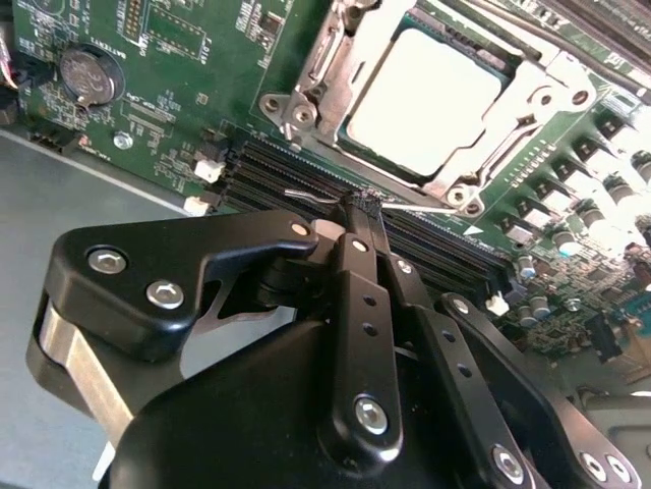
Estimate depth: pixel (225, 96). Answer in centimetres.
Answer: 15.4 cm
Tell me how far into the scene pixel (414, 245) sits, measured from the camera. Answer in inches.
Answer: 7.4 in
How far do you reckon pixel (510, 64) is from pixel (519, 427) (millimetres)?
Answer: 109 mm
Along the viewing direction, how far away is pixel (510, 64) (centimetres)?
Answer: 13.0 cm
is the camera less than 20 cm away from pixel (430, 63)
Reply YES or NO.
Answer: YES
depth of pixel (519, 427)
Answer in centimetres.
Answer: 9.2 cm
